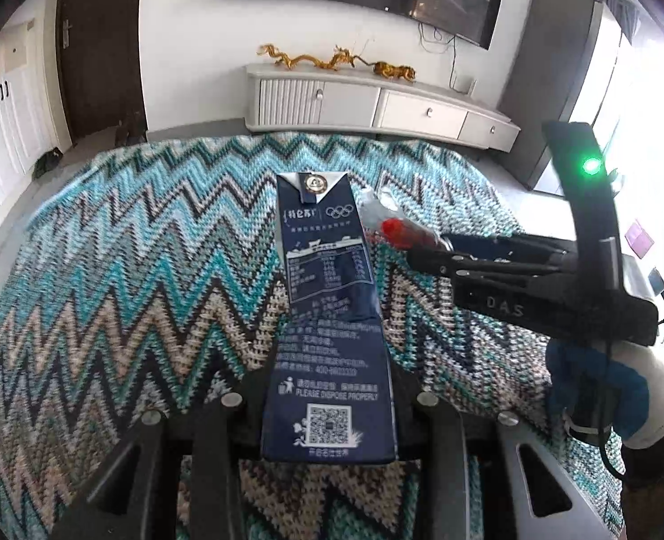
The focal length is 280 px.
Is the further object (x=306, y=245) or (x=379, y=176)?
(x=379, y=176)

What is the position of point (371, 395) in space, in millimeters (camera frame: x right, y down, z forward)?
(11, 36, 73)

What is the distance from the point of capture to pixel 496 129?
1.442 metres

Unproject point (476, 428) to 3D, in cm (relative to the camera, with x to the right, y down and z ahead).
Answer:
(4.3, 4.6, 6.3)

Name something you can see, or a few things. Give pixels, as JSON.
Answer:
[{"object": "carton", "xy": [327, 310]}]

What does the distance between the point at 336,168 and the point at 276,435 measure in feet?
0.889

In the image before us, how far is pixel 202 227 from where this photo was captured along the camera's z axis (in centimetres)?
20.3

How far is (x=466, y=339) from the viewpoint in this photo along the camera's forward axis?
0.172 meters

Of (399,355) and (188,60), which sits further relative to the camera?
(188,60)

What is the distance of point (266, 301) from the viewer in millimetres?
169

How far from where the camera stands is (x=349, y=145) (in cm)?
32.3

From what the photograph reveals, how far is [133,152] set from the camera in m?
0.265

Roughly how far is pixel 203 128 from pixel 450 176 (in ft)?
4.659

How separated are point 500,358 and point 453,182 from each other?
23.9 centimetres

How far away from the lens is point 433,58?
125.8 centimetres

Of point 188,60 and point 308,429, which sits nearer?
point 308,429

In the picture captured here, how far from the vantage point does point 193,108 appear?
3.847 ft

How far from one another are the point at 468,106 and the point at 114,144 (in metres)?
2.229
